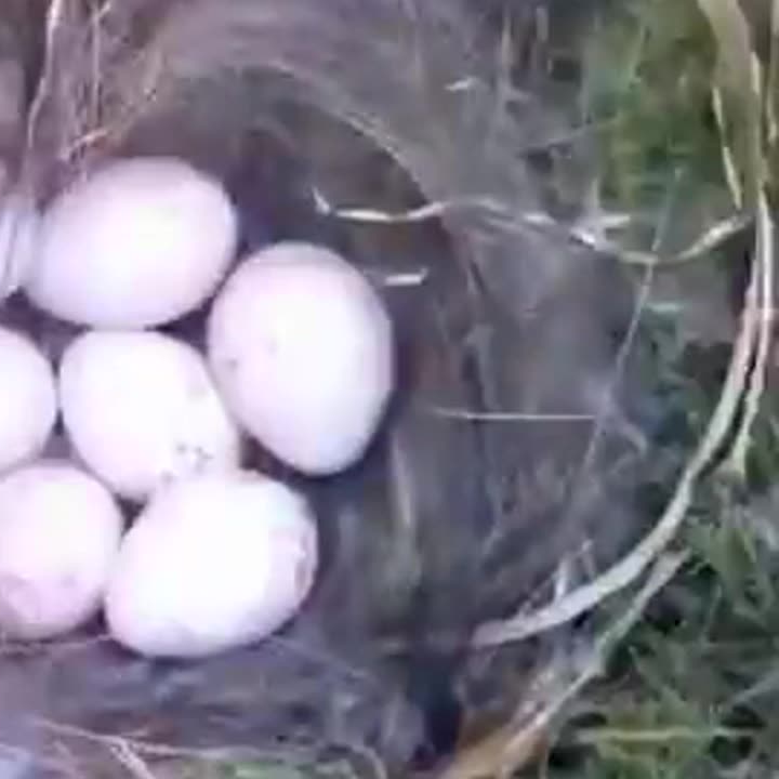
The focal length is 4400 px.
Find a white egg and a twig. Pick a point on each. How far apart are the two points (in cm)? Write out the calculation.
White egg: pixel (304, 356), depth ≈ 29.5 cm
Twig: pixel (541, 225), depth ≈ 28.9 cm
Gap across the image ≈ 1.8 cm
Depth gap = 29.5 − 28.9 = 0.6 cm
Distance = √(gap across the image² + depth gap²) = √(1.8² + 0.6²) = 1.9 cm
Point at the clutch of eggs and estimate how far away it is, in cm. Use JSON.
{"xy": [102, 400], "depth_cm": 30.1}
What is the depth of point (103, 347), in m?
0.302
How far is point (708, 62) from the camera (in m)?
0.284
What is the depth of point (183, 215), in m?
0.300
